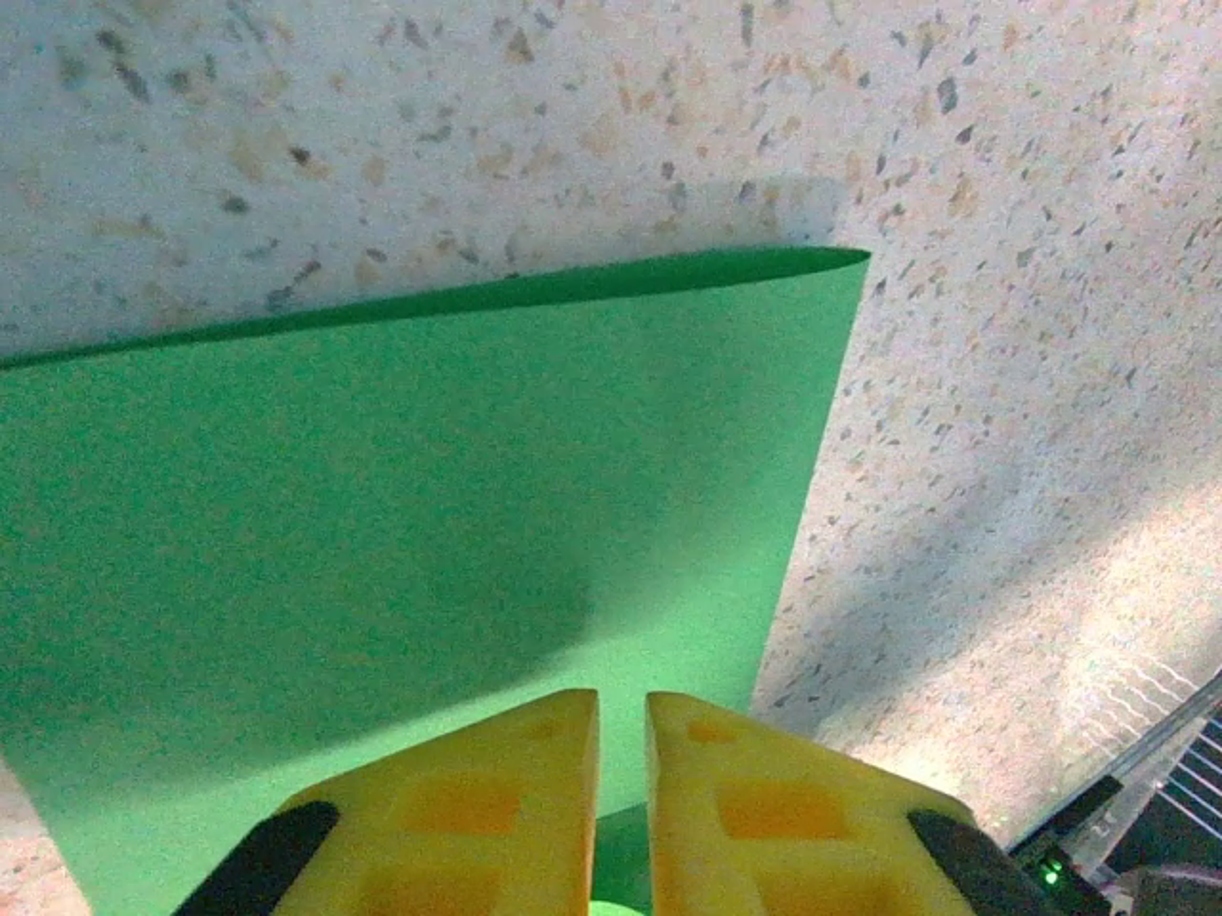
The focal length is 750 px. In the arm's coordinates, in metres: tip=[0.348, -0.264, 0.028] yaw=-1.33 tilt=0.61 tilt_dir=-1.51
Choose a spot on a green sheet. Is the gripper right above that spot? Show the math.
Green sheet: at (312, 542)
Where the gripper would land: (564, 659)
Gap right in the picture ≈ -0.027 m
Gap up in the picture ≈ 0.032 m
Picture right, in the arm's axes = (cos(yaw), sin(yaw)) = (cos(-1.33), sin(-1.33)) = (0.238, -0.971)
Picture up, in the arm's axes = (-sin(yaw), cos(yaw)) = (0.971, 0.238)
Move = gap right × picture right + gap up × picture up = -0.027 × (0.238, -0.971) + 0.032 × (0.971, 0.238) = (0.025, 0.034) m
Goal = tip + move = (0.348, -0.264) + (0.025, 0.034) = (0.373, -0.230) m
Distance to move = √(0.025² + 0.034²) = 0.042 m
Lined up (within 0.02 m)? 0.042 ≥ 0.02, so no
